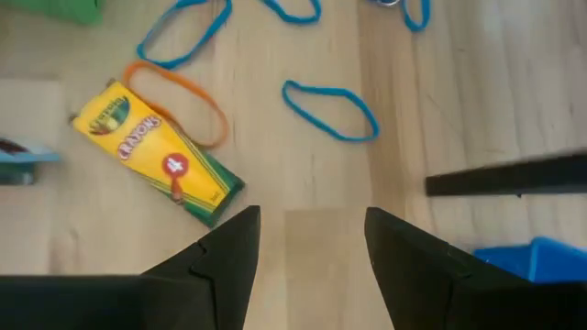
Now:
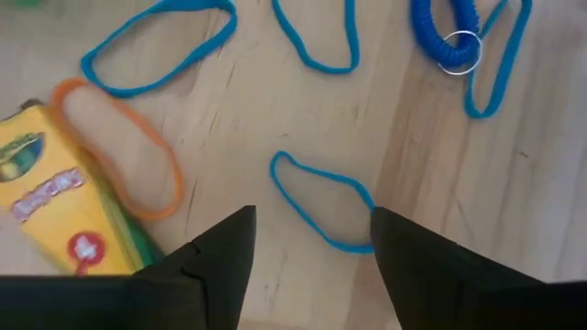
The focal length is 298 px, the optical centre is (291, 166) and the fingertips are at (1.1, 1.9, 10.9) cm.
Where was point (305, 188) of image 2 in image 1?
[312, 104]
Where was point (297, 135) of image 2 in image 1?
[295, 68]
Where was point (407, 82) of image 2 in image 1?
[359, 16]
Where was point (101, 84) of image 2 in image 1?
[153, 61]
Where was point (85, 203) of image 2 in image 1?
[166, 134]
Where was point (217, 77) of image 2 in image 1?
[229, 42]
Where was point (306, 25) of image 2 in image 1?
out of view
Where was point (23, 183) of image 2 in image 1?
[122, 130]
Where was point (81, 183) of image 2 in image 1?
[159, 123]
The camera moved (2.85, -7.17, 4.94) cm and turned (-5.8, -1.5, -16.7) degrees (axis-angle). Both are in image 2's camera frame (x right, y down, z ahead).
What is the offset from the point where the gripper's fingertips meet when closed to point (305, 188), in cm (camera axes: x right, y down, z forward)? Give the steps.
Match in image 1: (312, 104)
Lens distortion: small
Without the rotation = (312, 104) rotated by (5.8, 1.5, 16.7) degrees = (342, 82)
Shift in y = 82 - 188 = -106 px
Pixels from centre = 82 - 166 = -84 px
Depth = (focal length * move down - pixels from centre * move ahead) / shift = (298 * (-7.17) - (-84) * 4.94) / (-106) = (-2136.66 - (-414.96)) / (-106) = -1721.7 / (-106) = 16.2 cm
Right of the camera = (x - centre x) * depth / focal length = (305 - 291) * 16.2 / 298 = 0.8 cm
Down from the camera = (y - centre y) * depth / focal length = (188 - 166) * 16.2 / 298 = 1.2 cm
Offset = (right, down, depth) - fingertips = (0.8, 1.2, 16.2) - (1.1, 1.9, 10.9) = (-0.3, -0.7, 5.3) cm
Between the fingers? no
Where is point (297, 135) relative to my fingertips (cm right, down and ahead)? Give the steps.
Match in image 1: (295, 68)
Lens distortion: small
Without the rotation = (295, 68) rotated by (5.8, 1.5, 16.7) degrees = (337, 40)
Shift in y = 40 - 135 = -95 px
Pixels from centre = 40 - 166 = -126 px
Depth = (focal length * move down - pixels from centre * move ahead) / shift = (298 * (-7.17) - (-126) * 4.94) / (-95) = (-2136.66 - (-622.44)) / (-95) = -1514.22 / (-95) = 15.9 cm
Right of the camera = (x - centre x) * depth / focal length = (297 - 291) * 15.9 / 298 = 0.3 cm
Down from the camera = (y - centre y) * depth / focal length = (135 - 166) * 15.9 / 298 = -1.7 cm
Offset = (right, down, depth) - fingertips = (0.3, -1.7, 15.9) - (1.1, 1.9, 10.9) = (-0.8, -3.6, 5.0) cm
Between the fingers? no
